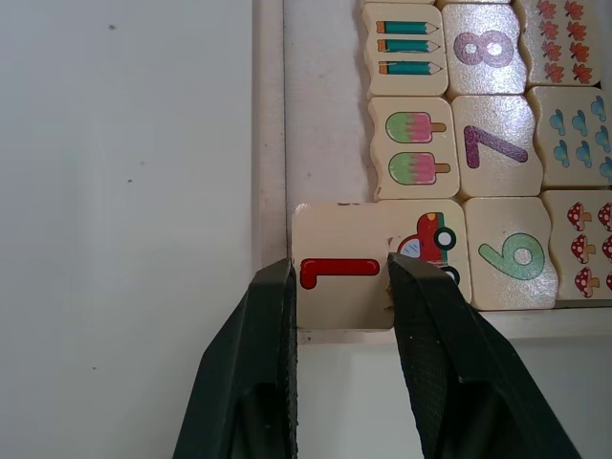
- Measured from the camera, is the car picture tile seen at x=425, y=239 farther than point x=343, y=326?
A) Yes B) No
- A
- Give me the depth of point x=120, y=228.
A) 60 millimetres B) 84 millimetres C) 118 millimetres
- C
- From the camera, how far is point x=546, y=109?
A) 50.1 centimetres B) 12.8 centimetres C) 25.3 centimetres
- B
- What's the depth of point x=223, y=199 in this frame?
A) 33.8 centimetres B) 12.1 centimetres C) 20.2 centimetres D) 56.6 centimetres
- B
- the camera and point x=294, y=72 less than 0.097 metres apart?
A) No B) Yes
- A
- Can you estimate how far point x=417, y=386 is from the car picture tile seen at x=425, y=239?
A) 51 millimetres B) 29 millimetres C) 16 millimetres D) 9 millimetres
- A
